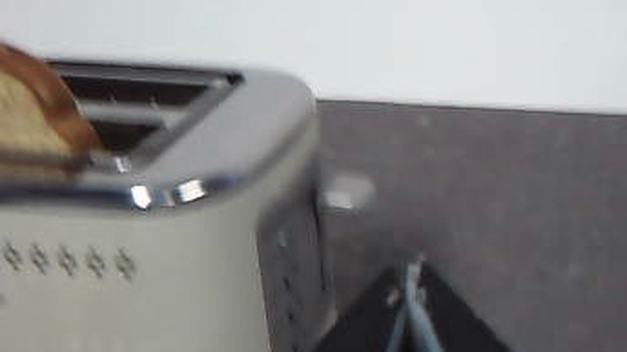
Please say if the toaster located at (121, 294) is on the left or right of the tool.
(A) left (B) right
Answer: (A) left
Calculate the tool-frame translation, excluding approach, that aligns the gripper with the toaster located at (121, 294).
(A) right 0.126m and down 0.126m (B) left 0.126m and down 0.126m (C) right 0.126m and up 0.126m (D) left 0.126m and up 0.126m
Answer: (B) left 0.126m and down 0.126m
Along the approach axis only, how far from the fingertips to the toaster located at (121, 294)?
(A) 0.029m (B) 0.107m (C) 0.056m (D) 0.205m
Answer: (D) 0.205m
